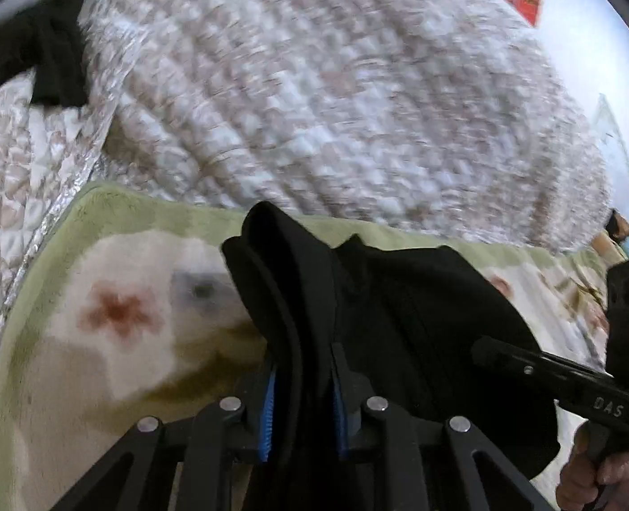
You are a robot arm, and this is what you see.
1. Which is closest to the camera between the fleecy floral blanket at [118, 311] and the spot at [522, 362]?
The spot at [522, 362].
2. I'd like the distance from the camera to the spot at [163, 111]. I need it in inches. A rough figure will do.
About 10 in.
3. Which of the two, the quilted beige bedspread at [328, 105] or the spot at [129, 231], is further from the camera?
Looks like the quilted beige bedspread at [328, 105].
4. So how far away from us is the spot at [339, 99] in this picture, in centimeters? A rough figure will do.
That's 32 cm.
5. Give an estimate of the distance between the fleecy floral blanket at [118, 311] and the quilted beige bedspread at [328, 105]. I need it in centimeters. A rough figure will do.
Just about 33 cm.
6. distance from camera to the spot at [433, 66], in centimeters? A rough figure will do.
Looks like 30 cm.
